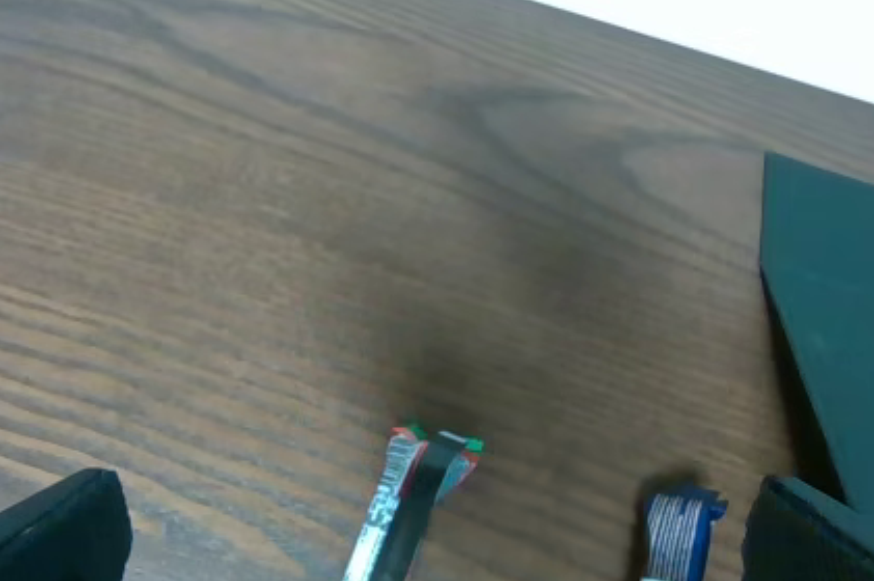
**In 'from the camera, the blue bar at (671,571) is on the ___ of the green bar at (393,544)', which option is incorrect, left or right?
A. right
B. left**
B.

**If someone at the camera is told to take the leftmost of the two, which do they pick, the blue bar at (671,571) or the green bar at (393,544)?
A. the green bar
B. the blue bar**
A.

